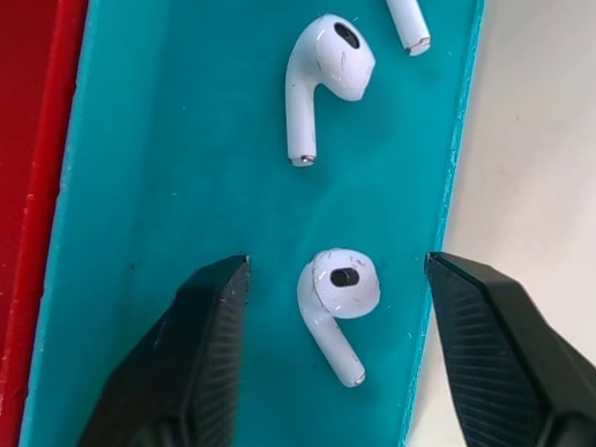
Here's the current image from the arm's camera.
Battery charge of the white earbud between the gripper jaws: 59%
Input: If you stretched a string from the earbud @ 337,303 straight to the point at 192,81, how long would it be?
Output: That's roughly 67 mm.
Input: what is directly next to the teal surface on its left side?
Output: A red surface with a raised edge is to the left of the teal one.
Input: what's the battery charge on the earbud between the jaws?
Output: 59%
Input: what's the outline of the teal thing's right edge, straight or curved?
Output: straight
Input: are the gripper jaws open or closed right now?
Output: open
